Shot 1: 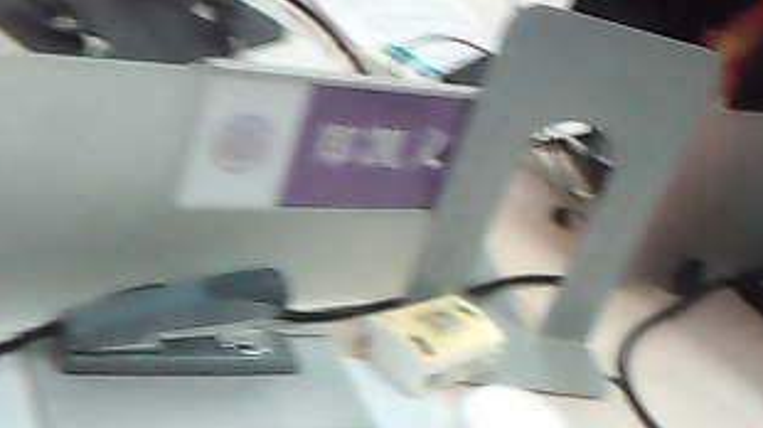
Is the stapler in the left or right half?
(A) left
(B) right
(A)
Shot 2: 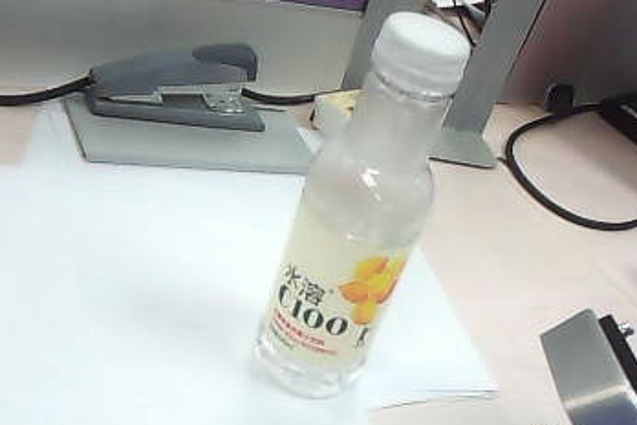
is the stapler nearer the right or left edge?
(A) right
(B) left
(B)
